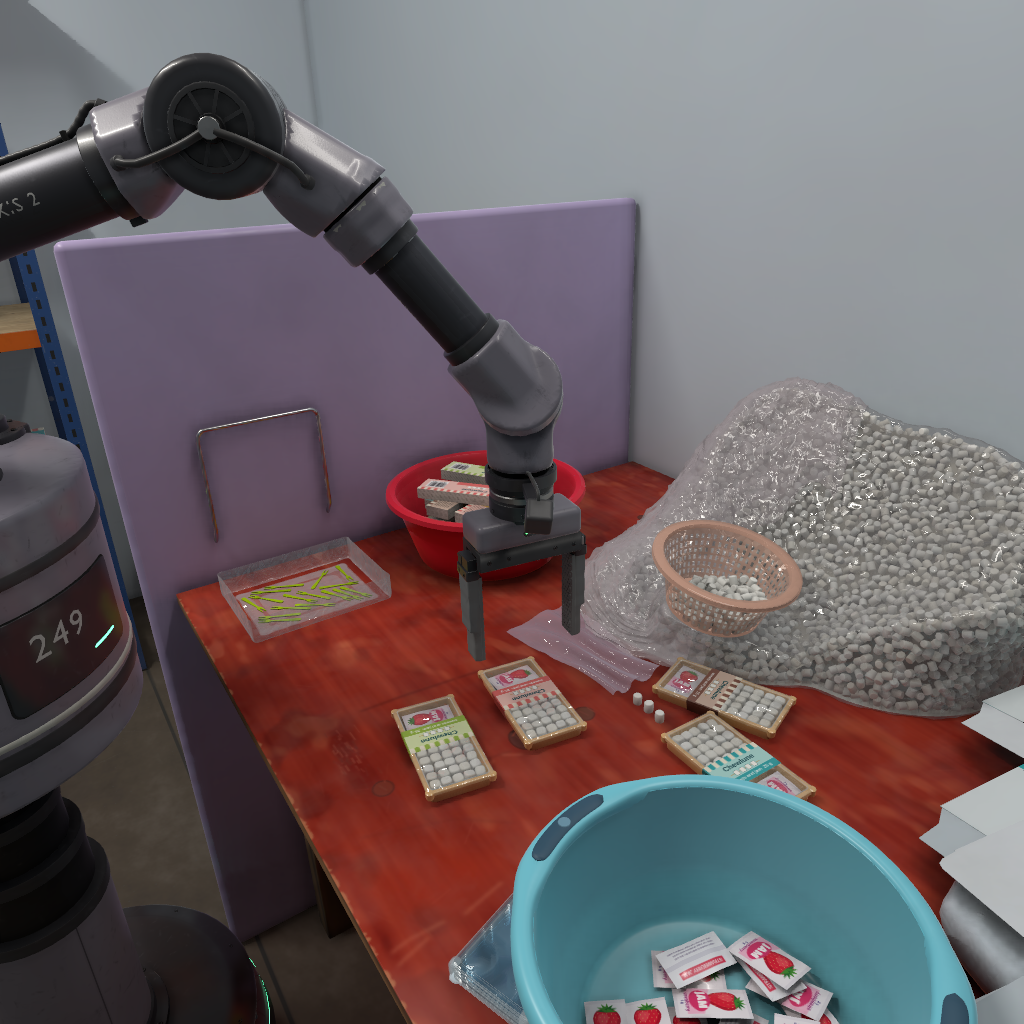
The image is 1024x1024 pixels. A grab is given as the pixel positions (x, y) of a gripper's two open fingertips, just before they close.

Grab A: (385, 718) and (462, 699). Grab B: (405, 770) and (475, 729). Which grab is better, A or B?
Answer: B

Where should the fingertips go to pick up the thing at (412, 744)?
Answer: [[398, 762], [482, 737]]

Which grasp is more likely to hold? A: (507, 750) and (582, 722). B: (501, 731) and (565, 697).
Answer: B

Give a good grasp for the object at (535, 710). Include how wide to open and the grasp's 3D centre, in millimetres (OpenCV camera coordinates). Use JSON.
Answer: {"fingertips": [[491, 717], [565, 694]], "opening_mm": 90, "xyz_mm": [19, 213, 873]}

